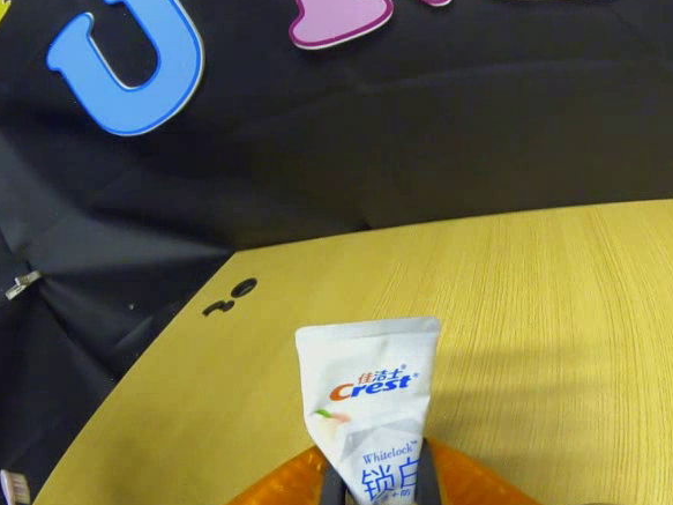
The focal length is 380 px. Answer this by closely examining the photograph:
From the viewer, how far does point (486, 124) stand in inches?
16.17

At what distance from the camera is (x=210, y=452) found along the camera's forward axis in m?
0.330

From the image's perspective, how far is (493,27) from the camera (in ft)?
1.021

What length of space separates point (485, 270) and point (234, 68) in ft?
1.431

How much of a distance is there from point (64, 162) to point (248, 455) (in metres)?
0.635

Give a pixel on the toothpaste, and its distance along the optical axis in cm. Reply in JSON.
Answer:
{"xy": [372, 423], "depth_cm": 11.4}

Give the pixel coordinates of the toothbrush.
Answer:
(15,490)

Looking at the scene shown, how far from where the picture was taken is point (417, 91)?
40.5cm

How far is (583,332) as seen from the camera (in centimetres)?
26.6

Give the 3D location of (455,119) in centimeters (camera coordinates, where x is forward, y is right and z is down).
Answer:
(41.9, 14.5, -19.2)

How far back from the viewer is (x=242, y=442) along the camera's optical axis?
0.330 m

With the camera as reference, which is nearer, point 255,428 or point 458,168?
point 255,428

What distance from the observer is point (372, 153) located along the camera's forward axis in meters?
0.492

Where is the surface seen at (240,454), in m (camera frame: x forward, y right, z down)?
(0.313, -0.102, 0.228)

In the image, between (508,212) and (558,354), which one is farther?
(508,212)

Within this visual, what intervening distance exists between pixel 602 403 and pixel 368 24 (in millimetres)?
473

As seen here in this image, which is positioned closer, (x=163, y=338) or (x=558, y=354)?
(x=558, y=354)

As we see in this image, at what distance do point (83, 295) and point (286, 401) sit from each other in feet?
1.874

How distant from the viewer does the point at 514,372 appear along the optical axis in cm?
26.7
